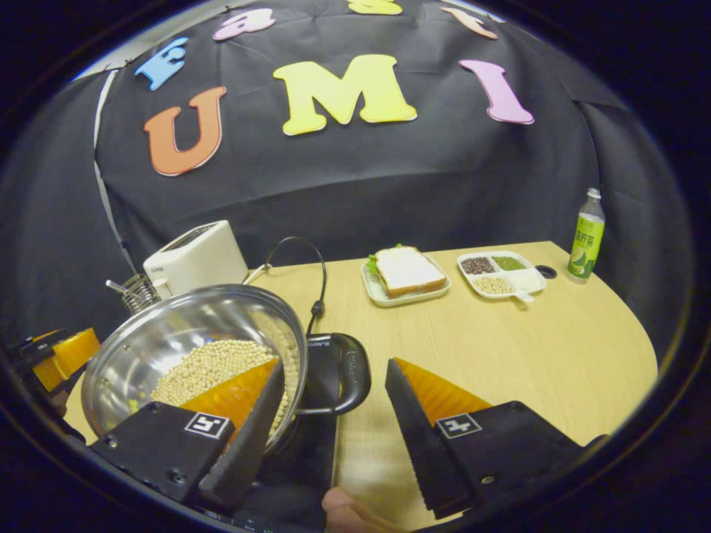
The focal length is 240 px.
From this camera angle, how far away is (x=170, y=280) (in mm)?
315

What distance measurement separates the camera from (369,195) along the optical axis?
61.1 cm

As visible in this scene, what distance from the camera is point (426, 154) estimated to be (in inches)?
21.76

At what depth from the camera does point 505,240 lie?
0.667m

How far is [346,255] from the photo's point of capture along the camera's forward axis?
694mm

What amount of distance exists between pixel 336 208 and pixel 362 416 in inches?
21.80

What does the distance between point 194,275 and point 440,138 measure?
681 millimetres

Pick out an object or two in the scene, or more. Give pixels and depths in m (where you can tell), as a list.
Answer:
- green bottle (587, 236)
- white plate (385, 297): 0.404 m
- cooktop (320, 363)

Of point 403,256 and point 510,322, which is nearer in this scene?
point 510,322

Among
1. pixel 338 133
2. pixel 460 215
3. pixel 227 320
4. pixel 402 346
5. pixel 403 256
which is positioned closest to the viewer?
pixel 227 320

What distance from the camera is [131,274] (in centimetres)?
53.7

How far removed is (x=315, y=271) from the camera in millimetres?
528

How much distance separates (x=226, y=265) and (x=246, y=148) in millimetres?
374

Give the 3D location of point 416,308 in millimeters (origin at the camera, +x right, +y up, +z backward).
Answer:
(102, -77, -379)

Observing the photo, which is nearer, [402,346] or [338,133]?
[402,346]

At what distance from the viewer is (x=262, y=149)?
1.765 ft

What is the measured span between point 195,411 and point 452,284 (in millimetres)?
434

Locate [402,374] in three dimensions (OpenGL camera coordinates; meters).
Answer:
(0.027, -0.066, -0.117)
